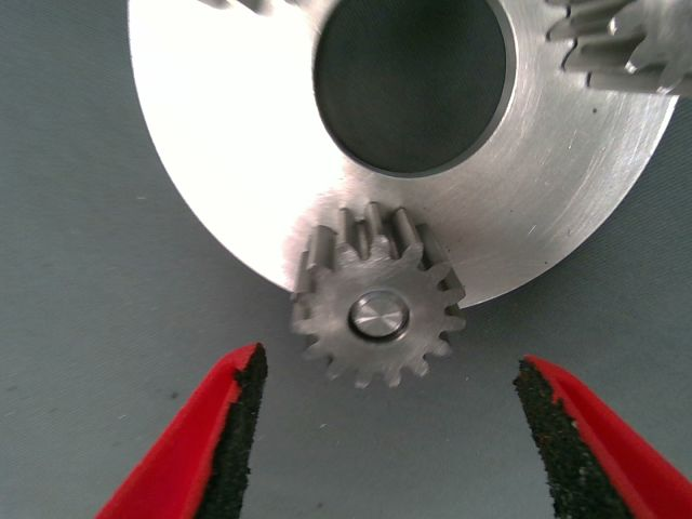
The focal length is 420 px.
(1) I want to know how far point <109, 471> is from the camera. (in centimeters)
Solution: 16.3 cm
(2) Work out whether point <546, 333> or the carrier pin is the more distant one.
Solution: Point <546, 333>
(3) Estimate depth: point <211, 307>. (in centimeters)
Solution: 13.5 cm
(4) Is it more than 20 cm from the camera to the disc at <239, 130>?
Solution: No
